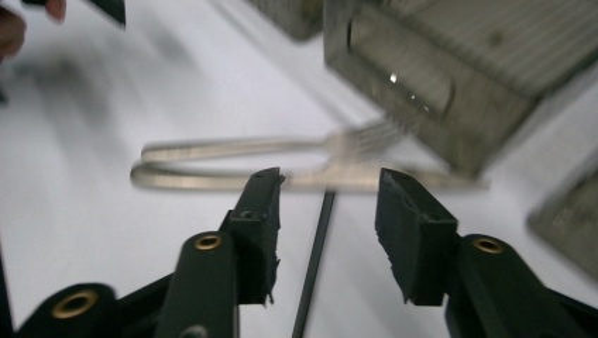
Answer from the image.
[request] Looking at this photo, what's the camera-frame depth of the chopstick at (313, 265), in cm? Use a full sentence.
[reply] The estimated depth of the chopstick at (313, 265) from the camera is 17.2 centimetres.
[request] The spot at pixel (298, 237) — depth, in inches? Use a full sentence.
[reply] The spot at pixel (298, 237) lies at roughly 7.1 inches from the camera.
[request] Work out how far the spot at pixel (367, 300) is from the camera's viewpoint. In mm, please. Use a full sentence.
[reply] The range from the camera to the spot at pixel (367, 300) is 160 millimetres.
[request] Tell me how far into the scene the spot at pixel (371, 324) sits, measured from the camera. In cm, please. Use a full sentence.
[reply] The spot at pixel (371, 324) sits 15.4 centimetres from the camera.
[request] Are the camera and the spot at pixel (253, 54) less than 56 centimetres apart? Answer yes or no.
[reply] yes
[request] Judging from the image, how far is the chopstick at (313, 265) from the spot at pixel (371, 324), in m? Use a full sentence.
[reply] The segment joining the chopstick at (313, 265) and the spot at pixel (371, 324) has a length of 0.042 metres.
